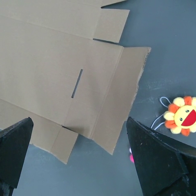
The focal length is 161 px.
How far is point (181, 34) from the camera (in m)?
0.273
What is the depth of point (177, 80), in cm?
27.5
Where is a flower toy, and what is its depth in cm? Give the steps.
Pixel: (185, 115)
Endpoints: (183, 97), (187, 135)
Span in pixels = sqrt((187 - 183)^2 + (135 - 97)^2) = 38 px
Physical span: about 6.4 cm
Depth = focal length * physical span / span in pixels = 161 * 6.4 / 38 = 27.1 cm
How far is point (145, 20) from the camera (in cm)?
28.8
